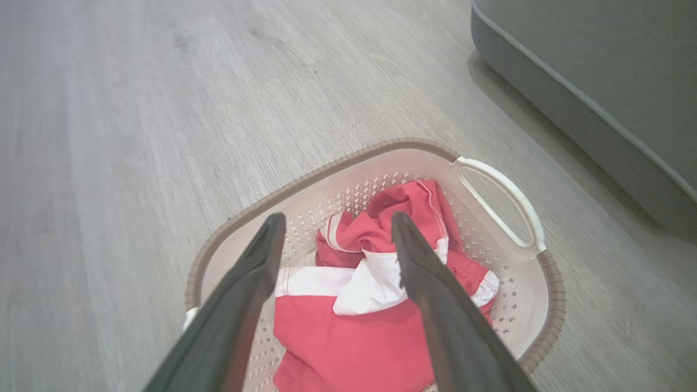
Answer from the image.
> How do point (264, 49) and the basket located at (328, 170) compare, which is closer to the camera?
basket located at (328, 170)
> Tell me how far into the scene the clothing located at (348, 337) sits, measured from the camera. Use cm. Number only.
29.1
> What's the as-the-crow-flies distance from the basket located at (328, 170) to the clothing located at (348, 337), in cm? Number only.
18.6
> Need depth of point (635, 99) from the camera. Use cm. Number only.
31.3
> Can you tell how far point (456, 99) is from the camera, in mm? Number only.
525
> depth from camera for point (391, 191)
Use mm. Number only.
314
